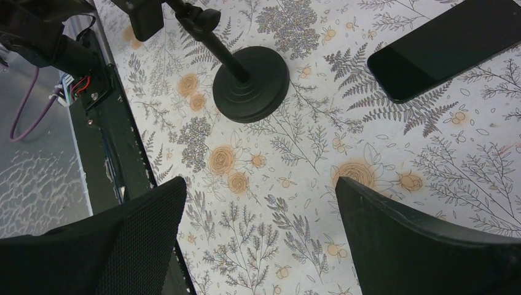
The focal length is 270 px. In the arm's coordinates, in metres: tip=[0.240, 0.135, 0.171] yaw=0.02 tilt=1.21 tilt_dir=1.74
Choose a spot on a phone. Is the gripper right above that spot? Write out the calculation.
Phone: pixel (474, 31)
Where the gripper would land: (319, 208)
Offset right in the picture ~ 0.179 m
Offset up in the picture ~ 0.175 m
Picture right, in the arm's axes = (cos(yaw), sin(yaw)) = (cos(0.02), sin(0.02)) = (1.000, 0.020)
Picture up, in the arm's axes = (-sin(yaw), cos(yaw)) = (-0.020, 1.000)
Move = offset right * picture right + offset up * picture up = 0.179 * (1.000, 0.020) + 0.175 * (-0.020, 1.000) = (0.175, 0.179) m
New position = tip + move = (0.240, 0.135) + (0.175, 0.179) = (0.415, 0.314) m
Distance to move = sqrt(0.175**2 + 0.179**2) = 0.250 m
Lined up (within 0.02 m)? 0.250 >= 0.02, so no
